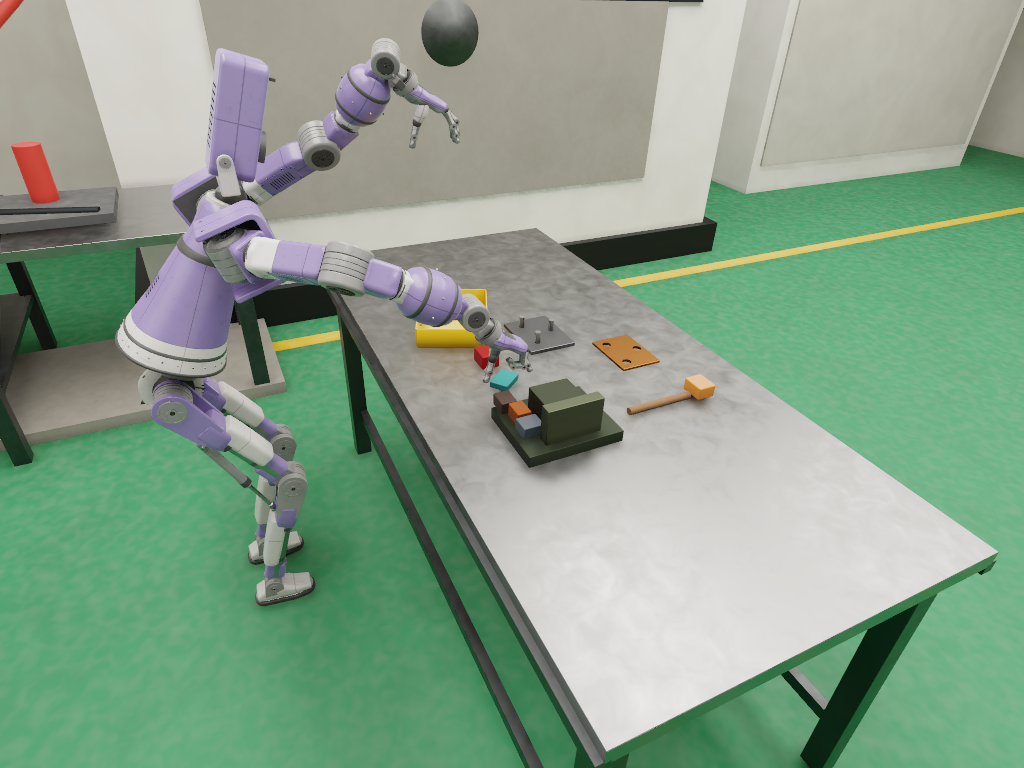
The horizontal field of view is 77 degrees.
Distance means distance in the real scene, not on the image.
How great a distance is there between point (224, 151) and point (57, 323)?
2.874 meters

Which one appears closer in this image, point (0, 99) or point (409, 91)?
point (409, 91)

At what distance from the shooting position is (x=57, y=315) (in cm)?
363.9

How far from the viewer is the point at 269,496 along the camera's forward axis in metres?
2.079

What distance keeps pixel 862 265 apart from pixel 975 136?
536.1 centimetres

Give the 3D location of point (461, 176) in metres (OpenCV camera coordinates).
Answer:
(-0.290, -1.192, 3.678)

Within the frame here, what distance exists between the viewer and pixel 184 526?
7.652ft

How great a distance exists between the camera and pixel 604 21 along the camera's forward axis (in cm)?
358.1

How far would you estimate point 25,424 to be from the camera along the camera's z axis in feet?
8.871

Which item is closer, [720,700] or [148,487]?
[720,700]

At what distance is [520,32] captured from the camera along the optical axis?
11.193 feet

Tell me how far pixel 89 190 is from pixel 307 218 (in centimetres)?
99.6

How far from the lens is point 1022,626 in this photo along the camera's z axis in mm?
2085

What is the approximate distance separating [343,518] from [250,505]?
0.369 m

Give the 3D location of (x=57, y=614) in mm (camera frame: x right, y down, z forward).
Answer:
(-1426, 723, 2007)

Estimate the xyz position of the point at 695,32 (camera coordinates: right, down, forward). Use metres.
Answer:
(1.113, -2.132, 3.882)

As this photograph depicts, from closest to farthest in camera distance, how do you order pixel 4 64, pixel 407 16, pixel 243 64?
pixel 243 64
pixel 407 16
pixel 4 64

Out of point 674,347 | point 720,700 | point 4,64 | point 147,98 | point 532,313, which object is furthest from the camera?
point 4,64

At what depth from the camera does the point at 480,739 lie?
172.6 cm

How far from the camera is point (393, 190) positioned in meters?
3.547

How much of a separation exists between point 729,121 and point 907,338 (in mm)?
3231

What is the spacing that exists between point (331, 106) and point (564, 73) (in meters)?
1.331

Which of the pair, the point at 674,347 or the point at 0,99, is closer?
the point at 674,347
